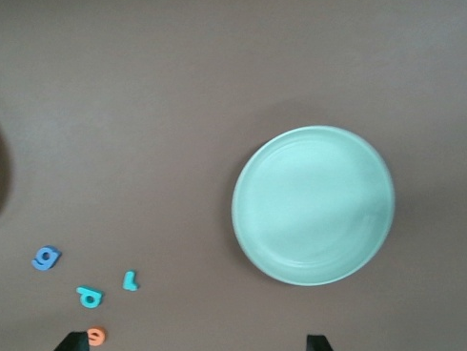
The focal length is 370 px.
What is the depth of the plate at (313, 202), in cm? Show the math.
Real size ~ 20.1 cm
Edge pixels: (232, 206), (394, 206)
Size in pixels = 394 - 232 = 162 px
Distance = focal length * real size / size in pixels = 370 * 20.1 / 162 = 45.9 cm
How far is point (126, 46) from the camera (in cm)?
43.5
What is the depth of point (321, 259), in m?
0.484
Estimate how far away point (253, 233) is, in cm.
47.2
